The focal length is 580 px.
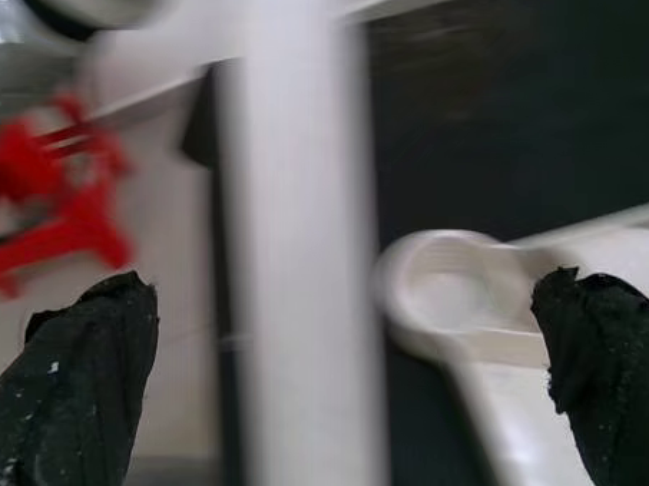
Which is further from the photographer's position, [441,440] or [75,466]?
[441,440]

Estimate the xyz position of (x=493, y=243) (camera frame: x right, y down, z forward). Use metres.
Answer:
(0.093, 0.000, 0.327)

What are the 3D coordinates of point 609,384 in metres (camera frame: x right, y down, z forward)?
(0.039, 0.020, 0.083)

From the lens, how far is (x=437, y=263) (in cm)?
32.4

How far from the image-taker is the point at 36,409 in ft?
0.215

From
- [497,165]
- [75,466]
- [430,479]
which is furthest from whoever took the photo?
[497,165]

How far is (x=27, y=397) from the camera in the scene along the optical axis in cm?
6.8

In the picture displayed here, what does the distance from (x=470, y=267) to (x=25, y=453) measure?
0.281 meters

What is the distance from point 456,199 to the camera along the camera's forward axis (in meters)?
0.349

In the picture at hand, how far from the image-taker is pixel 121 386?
8.7 cm

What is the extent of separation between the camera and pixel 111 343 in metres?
0.084

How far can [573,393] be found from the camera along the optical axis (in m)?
0.093

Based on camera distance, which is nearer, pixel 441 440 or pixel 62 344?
pixel 62 344

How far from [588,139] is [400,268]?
0.146 meters

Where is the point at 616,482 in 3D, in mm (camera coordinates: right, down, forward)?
(40, 33, 83)

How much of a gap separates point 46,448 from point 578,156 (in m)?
0.349

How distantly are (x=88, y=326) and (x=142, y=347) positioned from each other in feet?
0.059

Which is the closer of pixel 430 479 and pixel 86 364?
pixel 86 364

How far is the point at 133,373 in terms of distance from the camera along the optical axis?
9.4 cm

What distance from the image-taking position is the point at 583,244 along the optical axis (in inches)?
12.45

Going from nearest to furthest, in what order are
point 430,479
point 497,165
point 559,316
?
point 559,316 < point 430,479 < point 497,165

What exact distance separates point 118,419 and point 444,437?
214mm
